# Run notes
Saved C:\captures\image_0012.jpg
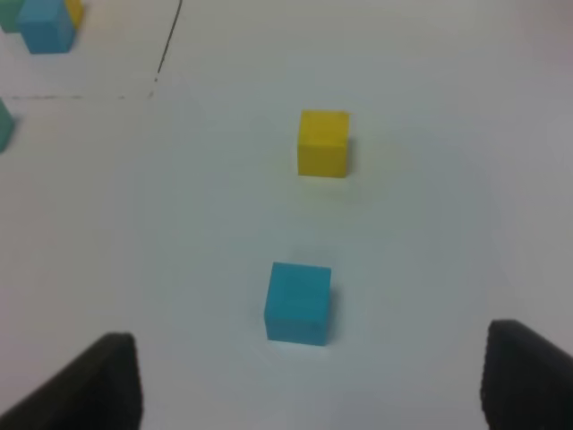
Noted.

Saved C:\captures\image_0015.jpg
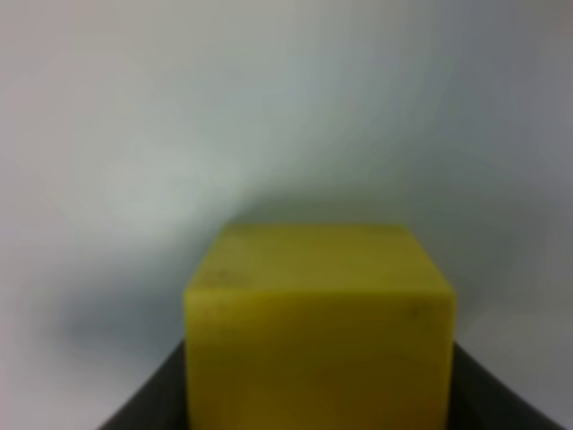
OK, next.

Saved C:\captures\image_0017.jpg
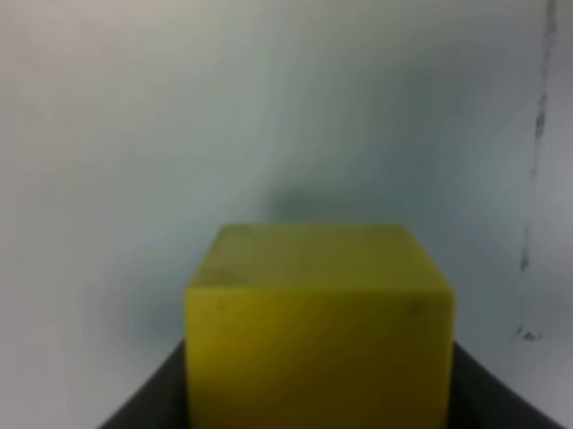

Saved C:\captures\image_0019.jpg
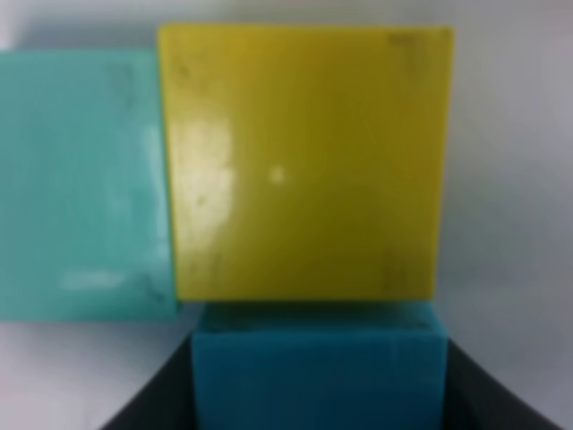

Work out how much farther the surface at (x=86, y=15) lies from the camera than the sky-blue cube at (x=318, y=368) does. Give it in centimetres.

about 2.4 cm

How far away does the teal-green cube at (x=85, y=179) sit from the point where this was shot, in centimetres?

about 8.3 cm

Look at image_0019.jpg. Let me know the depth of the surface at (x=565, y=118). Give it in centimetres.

about 11.6 cm

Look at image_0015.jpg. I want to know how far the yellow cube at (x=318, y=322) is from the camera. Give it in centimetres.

about 8.6 cm

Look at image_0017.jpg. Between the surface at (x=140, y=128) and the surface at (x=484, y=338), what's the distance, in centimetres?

about 13.4 cm

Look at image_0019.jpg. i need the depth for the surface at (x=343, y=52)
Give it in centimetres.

about 7.7 cm

